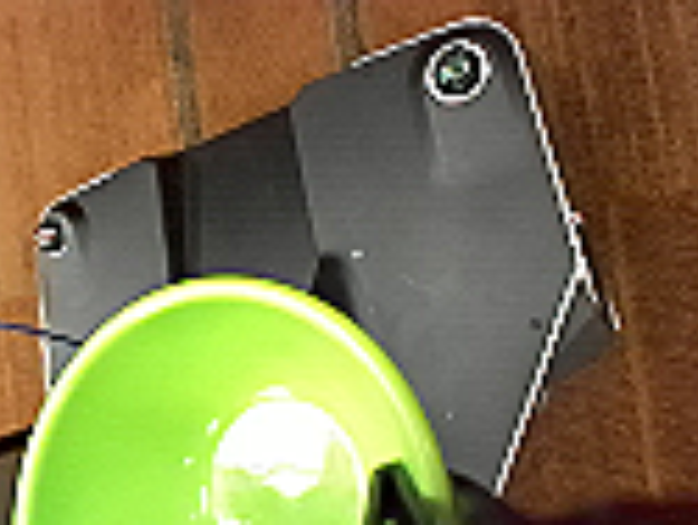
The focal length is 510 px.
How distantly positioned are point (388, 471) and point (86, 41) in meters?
1.13

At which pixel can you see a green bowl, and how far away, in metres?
[226, 421], 0.170 metres

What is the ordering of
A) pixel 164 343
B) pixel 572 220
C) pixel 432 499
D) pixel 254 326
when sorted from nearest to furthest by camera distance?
pixel 432 499, pixel 164 343, pixel 254 326, pixel 572 220

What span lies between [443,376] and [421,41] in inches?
11.92

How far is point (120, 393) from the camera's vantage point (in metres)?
0.14

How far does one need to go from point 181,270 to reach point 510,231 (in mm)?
382

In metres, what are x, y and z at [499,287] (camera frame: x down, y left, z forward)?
(0.021, -0.127, 0.430)

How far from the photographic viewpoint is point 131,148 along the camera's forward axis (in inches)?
37.55

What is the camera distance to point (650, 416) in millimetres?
640

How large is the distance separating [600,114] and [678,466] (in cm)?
45.2

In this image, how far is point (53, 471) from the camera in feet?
0.45

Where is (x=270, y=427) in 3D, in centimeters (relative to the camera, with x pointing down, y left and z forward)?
(5.5, 2.6, 16.8)

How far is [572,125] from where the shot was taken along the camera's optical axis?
662mm

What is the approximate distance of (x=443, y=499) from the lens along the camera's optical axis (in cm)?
11.7

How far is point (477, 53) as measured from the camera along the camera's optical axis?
0.44m

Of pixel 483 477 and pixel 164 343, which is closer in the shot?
pixel 164 343

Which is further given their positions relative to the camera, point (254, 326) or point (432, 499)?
point (254, 326)

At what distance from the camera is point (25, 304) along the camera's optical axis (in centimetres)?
108.5
